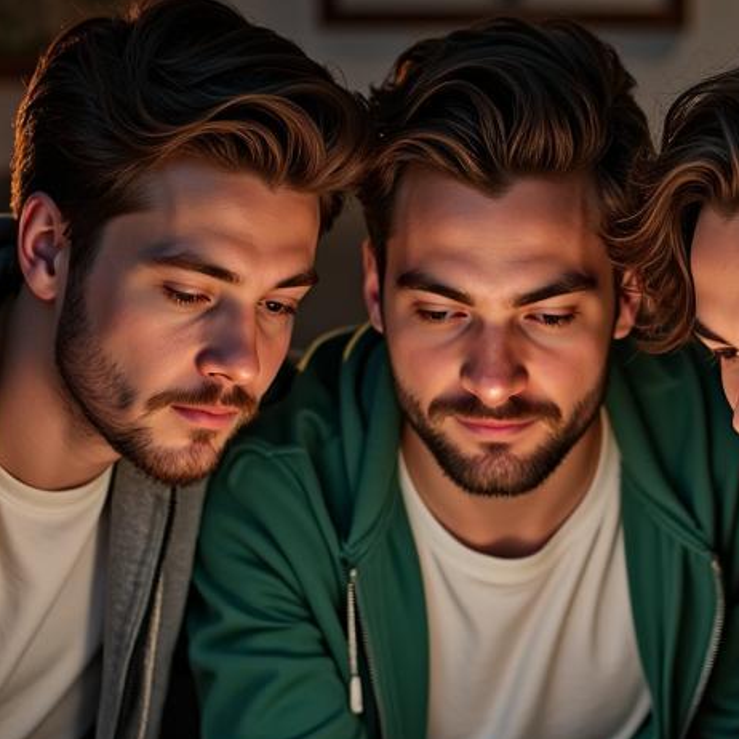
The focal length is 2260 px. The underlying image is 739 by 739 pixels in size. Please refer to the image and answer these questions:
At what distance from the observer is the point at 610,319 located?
2.11m

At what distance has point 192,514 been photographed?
2.11m

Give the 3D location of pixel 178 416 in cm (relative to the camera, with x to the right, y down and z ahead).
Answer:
(-17, 4, 199)

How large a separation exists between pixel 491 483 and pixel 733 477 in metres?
0.24

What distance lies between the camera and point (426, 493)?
7.12 ft

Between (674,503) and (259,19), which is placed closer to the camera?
(674,503)

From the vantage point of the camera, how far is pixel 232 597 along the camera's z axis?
2.10 meters

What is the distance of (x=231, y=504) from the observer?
6.97 ft

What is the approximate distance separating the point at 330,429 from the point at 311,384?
0.21 ft

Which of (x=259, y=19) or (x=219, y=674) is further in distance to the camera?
(x=259, y=19)

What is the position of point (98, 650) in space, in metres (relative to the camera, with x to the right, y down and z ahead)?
(-0.25, 0.26, 2.14)

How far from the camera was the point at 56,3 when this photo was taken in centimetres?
592

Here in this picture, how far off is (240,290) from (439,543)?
1.10 feet

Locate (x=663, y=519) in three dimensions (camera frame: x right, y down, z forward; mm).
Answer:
(276, 140, 2115)

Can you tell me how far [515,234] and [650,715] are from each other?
19.1 inches

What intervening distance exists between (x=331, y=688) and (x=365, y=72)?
3949 mm

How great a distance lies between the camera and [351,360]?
2254mm

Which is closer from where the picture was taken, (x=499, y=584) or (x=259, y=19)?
(x=499, y=584)

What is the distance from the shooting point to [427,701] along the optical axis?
2133 mm

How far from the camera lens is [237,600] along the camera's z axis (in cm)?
209

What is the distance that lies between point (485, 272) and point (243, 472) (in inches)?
11.9
